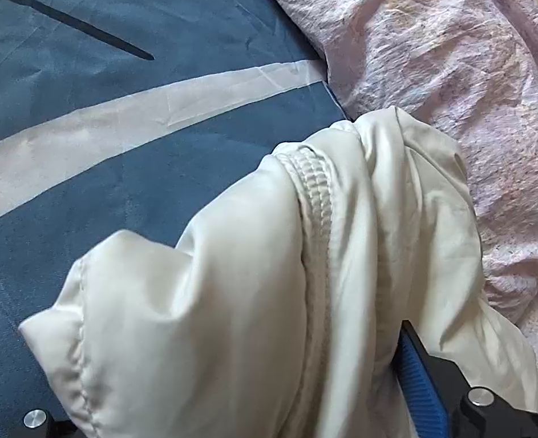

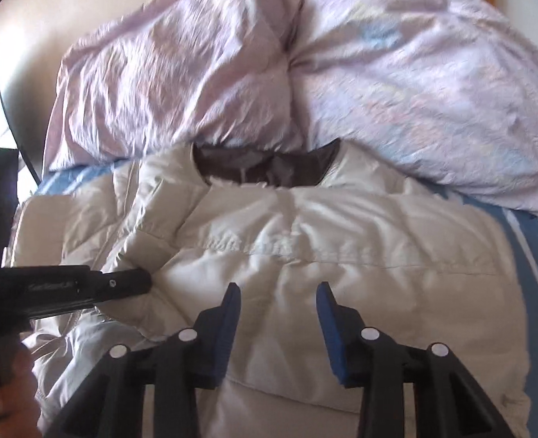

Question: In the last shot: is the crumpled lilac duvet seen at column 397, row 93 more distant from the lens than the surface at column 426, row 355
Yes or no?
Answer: yes

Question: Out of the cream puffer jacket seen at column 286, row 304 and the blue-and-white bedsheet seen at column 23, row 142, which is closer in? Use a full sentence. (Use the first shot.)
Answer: Of the blue-and-white bedsheet seen at column 23, row 142 and the cream puffer jacket seen at column 286, row 304, the one nearer the lens is the cream puffer jacket.

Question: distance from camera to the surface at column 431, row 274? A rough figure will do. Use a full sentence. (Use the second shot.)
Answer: The surface at column 431, row 274 appears at a camera distance of 6 in.

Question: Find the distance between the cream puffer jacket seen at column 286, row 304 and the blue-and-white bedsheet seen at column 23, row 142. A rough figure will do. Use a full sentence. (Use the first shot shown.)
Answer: The Euclidean distance from the cream puffer jacket seen at column 286, row 304 to the blue-and-white bedsheet seen at column 23, row 142 measures 5 in.

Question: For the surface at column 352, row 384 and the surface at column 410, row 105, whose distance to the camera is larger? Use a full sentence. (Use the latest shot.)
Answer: Between the surface at column 352, row 384 and the surface at column 410, row 105, the more distant from the lens is the surface at column 410, row 105.

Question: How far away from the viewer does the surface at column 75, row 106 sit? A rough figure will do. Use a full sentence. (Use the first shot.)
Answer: The camera sees the surface at column 75, row 106 at a depth of 5 in.

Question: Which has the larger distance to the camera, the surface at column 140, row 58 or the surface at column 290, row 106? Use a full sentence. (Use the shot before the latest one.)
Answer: Comparing the surface at column 140, row 58 with the surface at column 290, row 106, the object at greater depth is the surface at column 290, row 106.

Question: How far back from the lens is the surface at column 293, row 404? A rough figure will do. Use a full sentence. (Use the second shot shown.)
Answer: Measured from the camera, the surface at column 293, row 404 is 4 in away.

